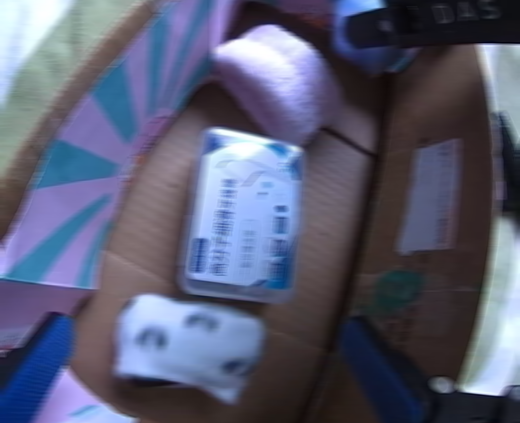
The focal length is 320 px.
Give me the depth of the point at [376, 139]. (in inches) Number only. 9.4
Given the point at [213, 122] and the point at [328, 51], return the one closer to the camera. point at [213, 122]
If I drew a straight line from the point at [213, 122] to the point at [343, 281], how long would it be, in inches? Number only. 5.4
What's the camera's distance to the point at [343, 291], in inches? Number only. 8.2
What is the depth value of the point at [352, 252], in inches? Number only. 8.5
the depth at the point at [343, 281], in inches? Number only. 8.3
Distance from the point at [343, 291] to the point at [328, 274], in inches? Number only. 0.7
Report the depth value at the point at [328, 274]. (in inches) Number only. 8.2
